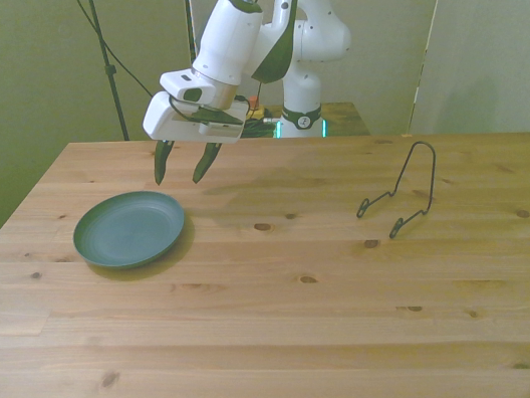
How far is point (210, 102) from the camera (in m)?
0.653
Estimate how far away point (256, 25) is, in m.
0.624
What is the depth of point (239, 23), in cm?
60.6
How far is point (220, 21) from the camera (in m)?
0.610
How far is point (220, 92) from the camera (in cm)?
65.1
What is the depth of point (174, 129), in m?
0.667
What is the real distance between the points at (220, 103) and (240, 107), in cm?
8.5
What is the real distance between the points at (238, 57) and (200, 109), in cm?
10.9
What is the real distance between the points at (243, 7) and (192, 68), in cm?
12.9
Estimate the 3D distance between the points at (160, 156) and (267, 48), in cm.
27.1
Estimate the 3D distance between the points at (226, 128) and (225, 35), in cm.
18.2
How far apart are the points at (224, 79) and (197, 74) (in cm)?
4.6
